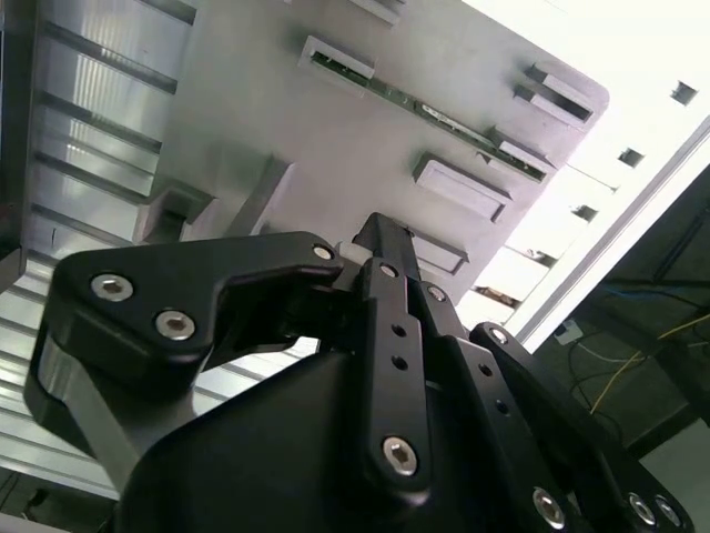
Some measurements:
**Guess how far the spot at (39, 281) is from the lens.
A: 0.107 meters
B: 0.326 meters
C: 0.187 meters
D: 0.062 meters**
B

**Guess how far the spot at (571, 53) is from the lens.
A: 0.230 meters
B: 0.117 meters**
A

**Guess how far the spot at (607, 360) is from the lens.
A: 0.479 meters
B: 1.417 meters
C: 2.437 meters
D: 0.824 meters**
B

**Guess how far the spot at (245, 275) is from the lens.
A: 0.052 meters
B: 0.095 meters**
B

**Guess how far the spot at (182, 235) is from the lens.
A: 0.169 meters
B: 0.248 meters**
B

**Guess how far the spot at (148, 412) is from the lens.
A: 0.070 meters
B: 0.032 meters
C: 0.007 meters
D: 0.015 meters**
A

